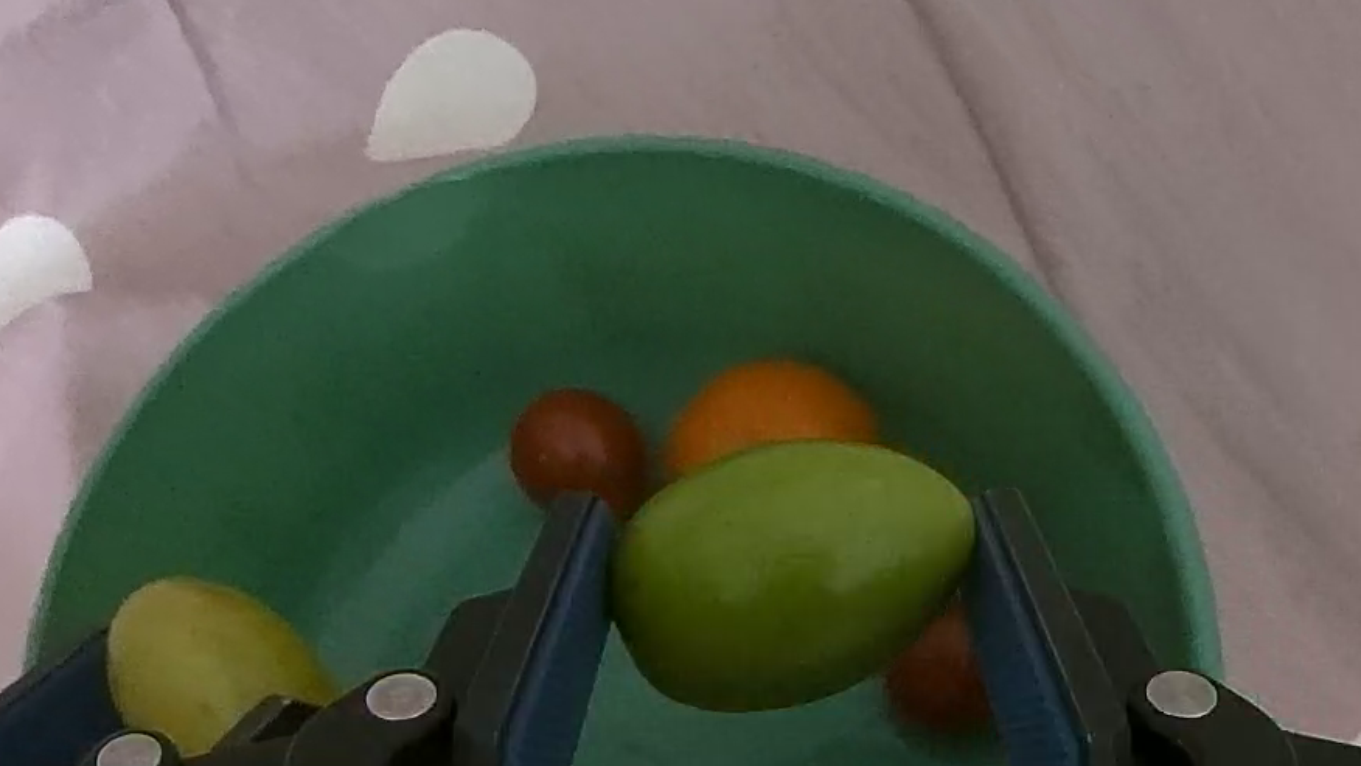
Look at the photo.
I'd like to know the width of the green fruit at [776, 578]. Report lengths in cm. 4.4
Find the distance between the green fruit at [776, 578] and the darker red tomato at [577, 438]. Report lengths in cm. 11.4
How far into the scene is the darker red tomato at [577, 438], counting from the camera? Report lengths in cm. 20.8
